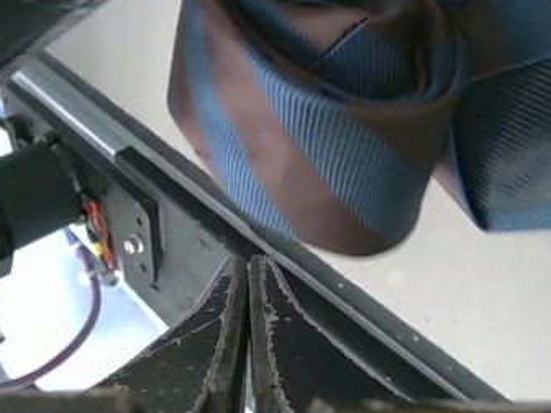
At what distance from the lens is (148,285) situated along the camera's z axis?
0.438 meters

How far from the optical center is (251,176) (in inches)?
6.70

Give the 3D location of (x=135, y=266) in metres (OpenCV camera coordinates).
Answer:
(-0.095, 0.040, 0.437)

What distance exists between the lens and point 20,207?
0.405 metres

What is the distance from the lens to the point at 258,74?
0.484 feet

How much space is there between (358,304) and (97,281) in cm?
27.5

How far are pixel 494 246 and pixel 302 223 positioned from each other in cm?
7.7

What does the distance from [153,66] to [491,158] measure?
0.191m

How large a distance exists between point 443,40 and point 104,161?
0.972 ft

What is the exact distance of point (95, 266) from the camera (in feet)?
1.687

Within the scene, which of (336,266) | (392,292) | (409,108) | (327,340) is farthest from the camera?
(336,266)

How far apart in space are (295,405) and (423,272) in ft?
0.592

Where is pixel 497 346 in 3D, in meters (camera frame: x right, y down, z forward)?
(0.079, 0.050, 0.231)

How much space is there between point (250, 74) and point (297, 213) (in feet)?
0.130

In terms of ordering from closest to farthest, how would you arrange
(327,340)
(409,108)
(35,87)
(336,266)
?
(327,340) < (409,108) < (336,266) < (35,87)

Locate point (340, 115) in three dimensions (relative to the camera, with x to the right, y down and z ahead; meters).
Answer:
(0.014, -0.020, 0.142)

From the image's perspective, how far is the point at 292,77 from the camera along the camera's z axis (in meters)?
0.145

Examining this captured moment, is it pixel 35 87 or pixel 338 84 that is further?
pixel 35 87

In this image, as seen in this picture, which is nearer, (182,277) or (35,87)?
(182,277)

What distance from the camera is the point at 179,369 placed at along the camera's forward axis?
0.275 ft

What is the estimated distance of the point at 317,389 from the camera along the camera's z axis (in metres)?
0.077

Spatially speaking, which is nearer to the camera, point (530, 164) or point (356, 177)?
point (356, 177)

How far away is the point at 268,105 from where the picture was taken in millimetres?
151
